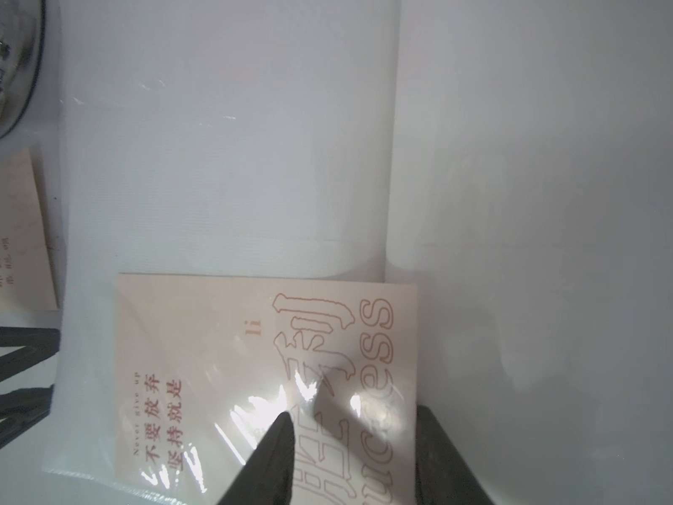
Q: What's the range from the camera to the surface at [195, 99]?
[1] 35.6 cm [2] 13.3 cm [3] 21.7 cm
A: 2
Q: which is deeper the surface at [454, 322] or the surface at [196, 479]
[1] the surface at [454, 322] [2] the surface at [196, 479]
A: 2
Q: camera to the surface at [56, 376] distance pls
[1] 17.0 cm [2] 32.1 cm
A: 1
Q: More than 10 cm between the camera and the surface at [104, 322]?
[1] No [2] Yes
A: 2
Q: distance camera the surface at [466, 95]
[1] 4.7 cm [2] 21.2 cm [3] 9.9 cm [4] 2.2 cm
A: 3
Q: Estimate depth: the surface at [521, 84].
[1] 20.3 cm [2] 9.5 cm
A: 2
